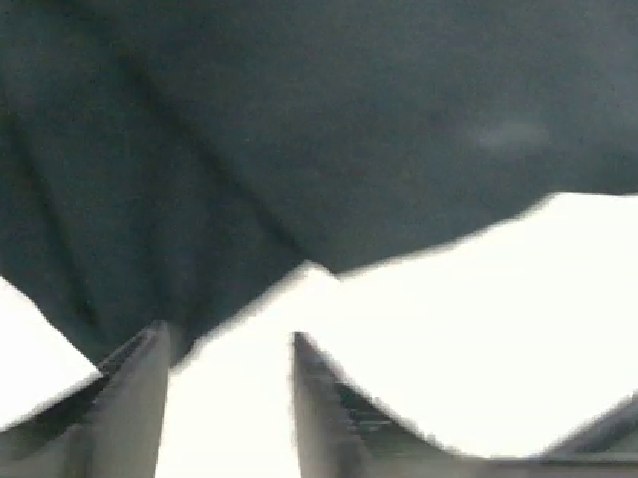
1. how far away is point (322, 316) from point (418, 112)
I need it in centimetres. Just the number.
7.0
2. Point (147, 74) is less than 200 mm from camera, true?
Yes.
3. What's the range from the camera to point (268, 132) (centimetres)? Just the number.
16.4
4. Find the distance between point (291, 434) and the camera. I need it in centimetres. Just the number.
21.7
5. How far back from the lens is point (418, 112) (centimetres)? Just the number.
17.9
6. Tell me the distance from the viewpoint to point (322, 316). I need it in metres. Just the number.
0.198
